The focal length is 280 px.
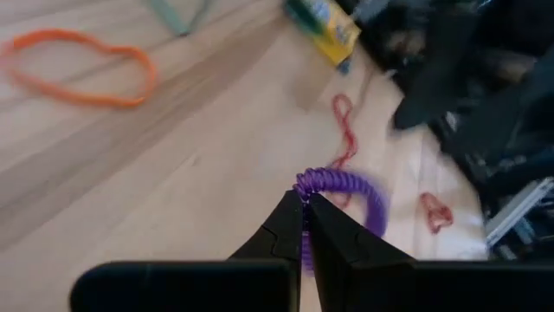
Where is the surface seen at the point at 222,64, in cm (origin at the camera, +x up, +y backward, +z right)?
(7.4, -22.0, -4.4)

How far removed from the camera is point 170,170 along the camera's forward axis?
15.7cm

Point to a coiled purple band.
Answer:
(344, 188)

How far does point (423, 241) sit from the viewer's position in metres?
0.322

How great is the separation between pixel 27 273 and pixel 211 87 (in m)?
0.144

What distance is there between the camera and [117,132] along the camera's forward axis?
14.6 centimetres

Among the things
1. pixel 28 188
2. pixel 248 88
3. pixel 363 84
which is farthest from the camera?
pixel 363 84

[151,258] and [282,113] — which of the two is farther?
[282,113]

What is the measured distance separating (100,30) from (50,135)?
0.245 feet

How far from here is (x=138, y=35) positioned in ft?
0.590

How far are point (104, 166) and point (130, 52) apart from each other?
0.254ft

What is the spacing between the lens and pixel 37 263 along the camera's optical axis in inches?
4.21

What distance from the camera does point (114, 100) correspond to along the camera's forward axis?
150mm

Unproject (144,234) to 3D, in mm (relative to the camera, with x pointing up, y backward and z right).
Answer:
(-37, -135, -65)

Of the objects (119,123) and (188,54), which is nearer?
(119,123)

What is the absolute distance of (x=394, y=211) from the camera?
0.305 metres

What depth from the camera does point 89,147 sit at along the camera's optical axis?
5.30 inches

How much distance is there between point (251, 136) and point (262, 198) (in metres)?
0.048
